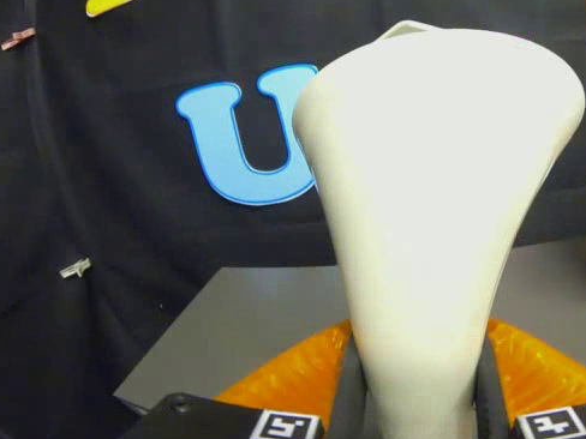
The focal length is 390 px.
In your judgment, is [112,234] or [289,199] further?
[112,234]

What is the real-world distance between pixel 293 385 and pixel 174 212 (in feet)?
3.058

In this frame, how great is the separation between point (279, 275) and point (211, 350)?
0.170 m

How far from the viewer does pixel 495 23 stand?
627 mm

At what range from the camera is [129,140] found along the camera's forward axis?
918 millimetres

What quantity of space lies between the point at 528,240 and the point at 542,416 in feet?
2.820

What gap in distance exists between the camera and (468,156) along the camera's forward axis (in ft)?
0.319

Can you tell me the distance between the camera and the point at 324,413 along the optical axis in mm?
88

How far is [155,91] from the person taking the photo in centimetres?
84.9

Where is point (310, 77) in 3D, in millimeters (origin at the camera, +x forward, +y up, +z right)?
(772, 335, 25)

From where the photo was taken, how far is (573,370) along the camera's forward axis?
8.2 centimetres

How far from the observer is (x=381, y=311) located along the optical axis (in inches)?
4.31

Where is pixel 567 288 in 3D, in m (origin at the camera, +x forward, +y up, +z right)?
(0.339, -0.099, 0.278)

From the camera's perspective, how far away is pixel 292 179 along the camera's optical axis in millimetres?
879

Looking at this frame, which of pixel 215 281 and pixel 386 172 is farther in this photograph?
pixel 215 281

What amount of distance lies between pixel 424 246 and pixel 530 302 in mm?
331

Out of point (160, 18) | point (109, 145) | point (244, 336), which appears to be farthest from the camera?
point (109, 145)

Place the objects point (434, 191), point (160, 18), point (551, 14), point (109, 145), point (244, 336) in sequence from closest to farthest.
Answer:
point (434, 191) < point (244, 336) < point (551, 14) < point (160, 18) < point (109, 145)

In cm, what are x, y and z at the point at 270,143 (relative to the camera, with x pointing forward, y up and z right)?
(85.3, 18.7, -5.3)

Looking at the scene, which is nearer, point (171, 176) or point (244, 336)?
point (244, 336)

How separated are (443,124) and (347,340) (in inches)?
3.56

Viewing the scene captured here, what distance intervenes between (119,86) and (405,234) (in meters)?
0.960

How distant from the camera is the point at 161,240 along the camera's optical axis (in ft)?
3.376
